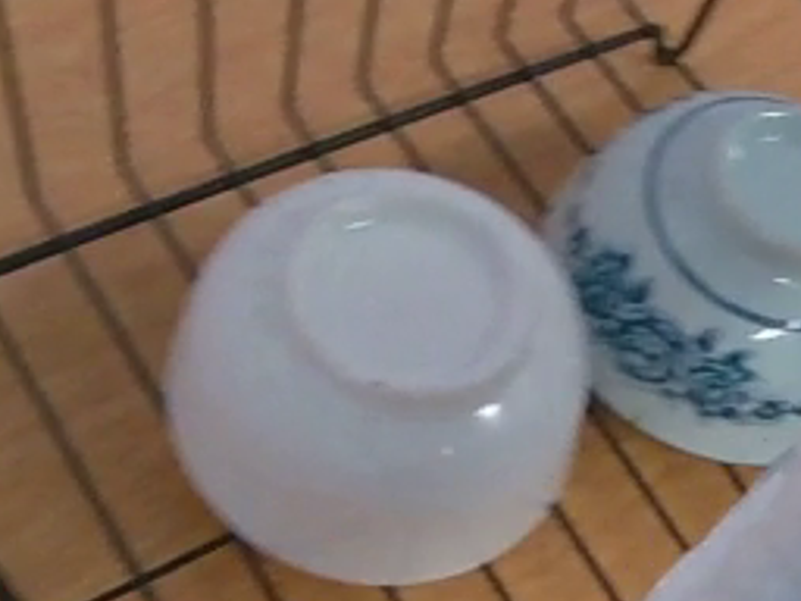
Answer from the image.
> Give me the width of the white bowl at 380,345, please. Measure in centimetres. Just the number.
9.9
